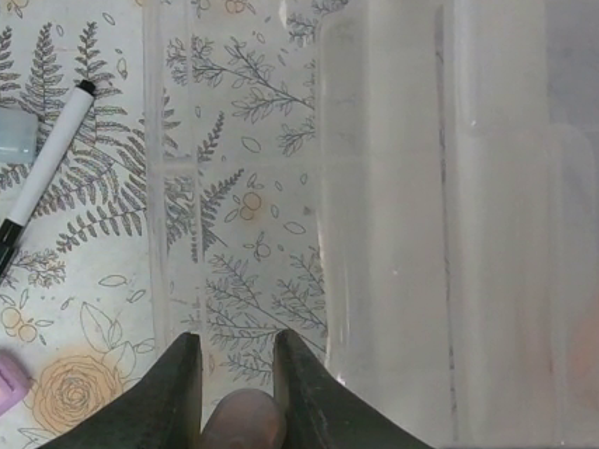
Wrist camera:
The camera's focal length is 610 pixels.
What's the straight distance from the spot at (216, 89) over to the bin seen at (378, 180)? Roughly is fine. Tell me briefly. The spot at (216, 89) and the bin seen at (378, 180) sit about 90 mm from each other.
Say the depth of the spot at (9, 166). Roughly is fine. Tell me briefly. The spot at (9, 166) lies at roughly 267 mm from the camera.
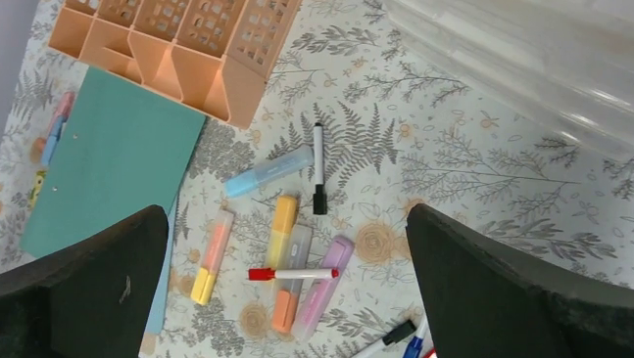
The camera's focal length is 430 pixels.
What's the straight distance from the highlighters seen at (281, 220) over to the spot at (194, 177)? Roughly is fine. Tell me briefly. The highlighters seen at (281, 220) and the spot at (194, 177) sit about 154 mm from each other.
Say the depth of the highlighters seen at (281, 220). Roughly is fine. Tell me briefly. The highlighters seen at (281, 220) lies at roughly 476 mm from the camera.
